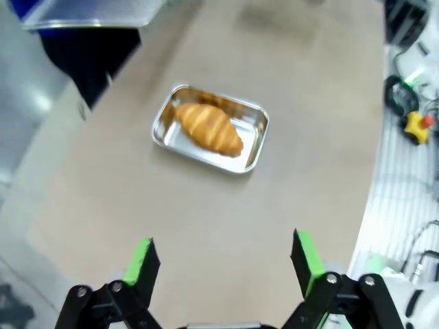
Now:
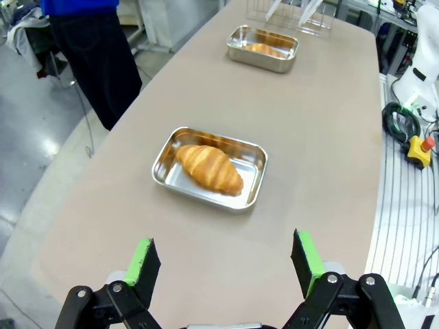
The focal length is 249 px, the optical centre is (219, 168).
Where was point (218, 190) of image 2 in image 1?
[217, 151]
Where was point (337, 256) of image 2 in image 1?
[331, 224]
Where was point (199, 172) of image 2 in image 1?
[199, 132]
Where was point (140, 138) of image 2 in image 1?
[139, 95]
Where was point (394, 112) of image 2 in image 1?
[394, 86]
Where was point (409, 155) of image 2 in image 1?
[406, 130]
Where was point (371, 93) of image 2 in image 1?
[375, 64]
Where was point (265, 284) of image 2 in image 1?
[261, 247]
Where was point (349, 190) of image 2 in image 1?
[347, 159]
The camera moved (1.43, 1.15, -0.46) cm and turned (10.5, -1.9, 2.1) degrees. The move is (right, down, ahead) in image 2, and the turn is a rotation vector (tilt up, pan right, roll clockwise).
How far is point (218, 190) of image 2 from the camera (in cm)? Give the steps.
Same point in image 1: (217, 151)
Lens distortion: small
Without the rotation = (217, 151) rotated by (-10.5, 1.9, -2.1) degrees = (226, 197)
Shift in x = 226 − 218 = 8 px, too small to triangulate
Depth by eye ≈ 44.2 cm
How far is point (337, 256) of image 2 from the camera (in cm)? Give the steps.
Same point in image 1: (331, 224)
Lens distortion: too large to triangulate
Depth by eye ≈ 39.0 cm
